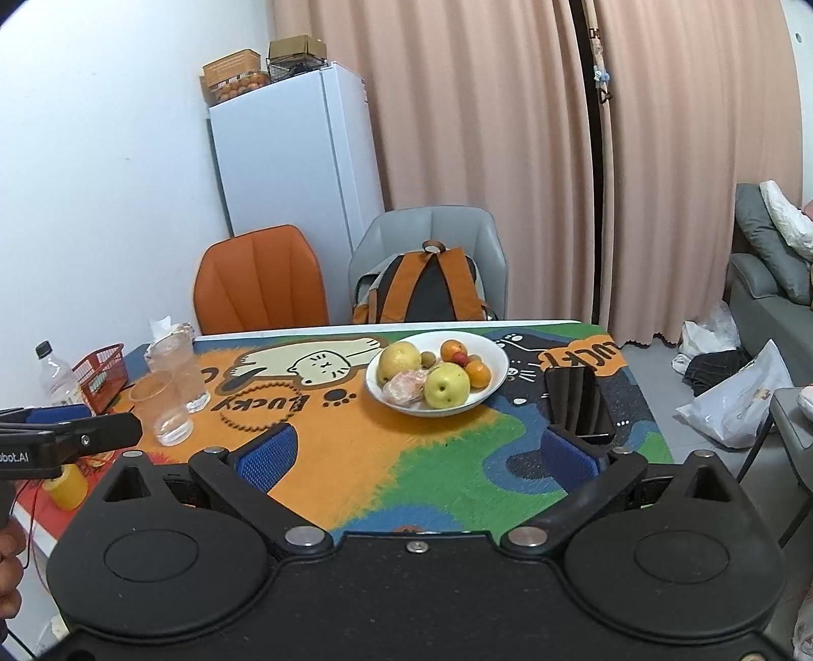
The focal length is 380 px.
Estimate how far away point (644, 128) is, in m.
1.30
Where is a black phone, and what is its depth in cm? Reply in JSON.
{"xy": [577, 404], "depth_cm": 46.7}
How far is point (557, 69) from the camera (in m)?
1.26
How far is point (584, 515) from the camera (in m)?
0.06
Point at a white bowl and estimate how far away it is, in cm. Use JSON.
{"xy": [492, 354], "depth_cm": 57.0}
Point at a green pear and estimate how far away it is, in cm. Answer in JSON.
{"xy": [399, 356], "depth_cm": 54.4}
